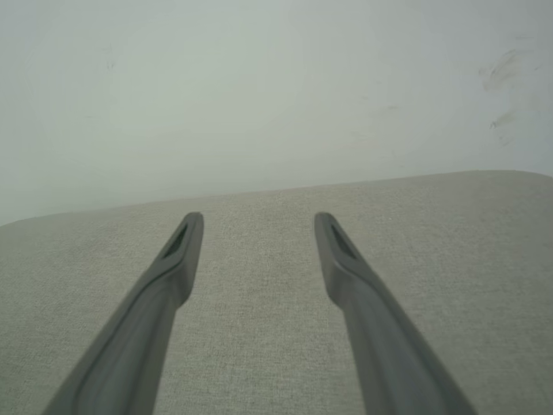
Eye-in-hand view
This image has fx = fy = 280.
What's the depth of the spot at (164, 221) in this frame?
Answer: About 44.8 cm
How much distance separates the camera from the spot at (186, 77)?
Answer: About 55.5 cm
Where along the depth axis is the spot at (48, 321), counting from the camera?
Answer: About 29.5 cm
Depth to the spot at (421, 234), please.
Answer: About 33.6 cm
